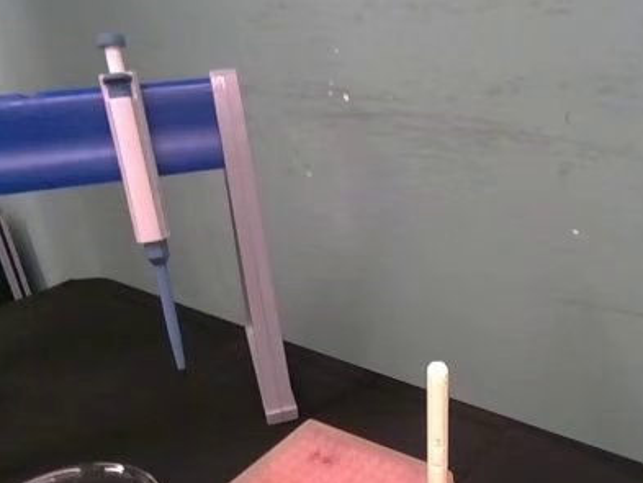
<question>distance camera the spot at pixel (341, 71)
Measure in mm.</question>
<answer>862 millimeters</answer>
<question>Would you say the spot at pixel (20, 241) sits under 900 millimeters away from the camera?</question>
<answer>no</answer>
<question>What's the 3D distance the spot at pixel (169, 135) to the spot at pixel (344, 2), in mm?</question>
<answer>409 millimeters</answer>
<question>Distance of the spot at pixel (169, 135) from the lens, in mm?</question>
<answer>507 millimeters</answer>
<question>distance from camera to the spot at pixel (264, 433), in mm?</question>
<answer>529 millimeters</answer>
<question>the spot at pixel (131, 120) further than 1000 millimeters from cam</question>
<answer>no</answer>
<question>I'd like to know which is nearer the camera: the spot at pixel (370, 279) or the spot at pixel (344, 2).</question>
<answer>the spot at pixel (344, 2)</answer>
